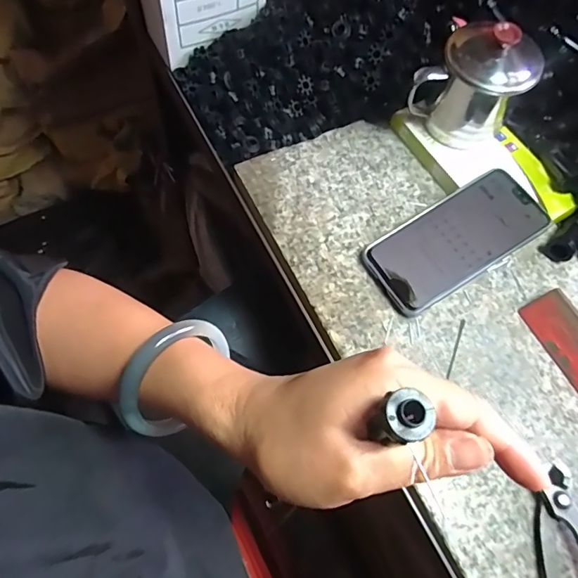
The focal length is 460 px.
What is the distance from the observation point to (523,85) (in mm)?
388

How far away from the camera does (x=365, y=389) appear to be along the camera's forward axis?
181 mm

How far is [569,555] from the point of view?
33.3cm

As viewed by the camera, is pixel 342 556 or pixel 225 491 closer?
pixel 225 491

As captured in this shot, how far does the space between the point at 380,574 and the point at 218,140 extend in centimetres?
100.6

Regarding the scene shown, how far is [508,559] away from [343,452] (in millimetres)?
243

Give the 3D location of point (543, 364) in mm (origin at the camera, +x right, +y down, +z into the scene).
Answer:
(217, 64, 393)

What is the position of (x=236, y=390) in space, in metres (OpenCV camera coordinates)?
(-0.025, 0.048, 0.218)

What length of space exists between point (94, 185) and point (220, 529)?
3.690 feet

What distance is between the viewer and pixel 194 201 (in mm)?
859

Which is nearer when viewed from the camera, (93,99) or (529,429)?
(529,429)

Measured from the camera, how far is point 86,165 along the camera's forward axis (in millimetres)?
1272

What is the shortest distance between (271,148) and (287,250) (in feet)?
0.388

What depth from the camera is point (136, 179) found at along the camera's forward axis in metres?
1.262

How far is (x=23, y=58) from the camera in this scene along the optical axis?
0.864m

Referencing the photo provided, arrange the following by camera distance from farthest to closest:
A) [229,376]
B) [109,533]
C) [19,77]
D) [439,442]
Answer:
[19,77] > [109,533] > [229,376] > [439,442]

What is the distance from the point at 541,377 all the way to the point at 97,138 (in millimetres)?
1201

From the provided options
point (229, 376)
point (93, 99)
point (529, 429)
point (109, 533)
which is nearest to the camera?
point (229, 376)

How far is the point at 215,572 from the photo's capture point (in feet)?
1.225

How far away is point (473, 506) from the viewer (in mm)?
342

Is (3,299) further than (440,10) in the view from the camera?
No

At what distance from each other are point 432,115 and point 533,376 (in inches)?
10.26

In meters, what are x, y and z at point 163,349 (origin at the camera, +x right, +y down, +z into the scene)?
(-0.067, 0.032, 0.245)
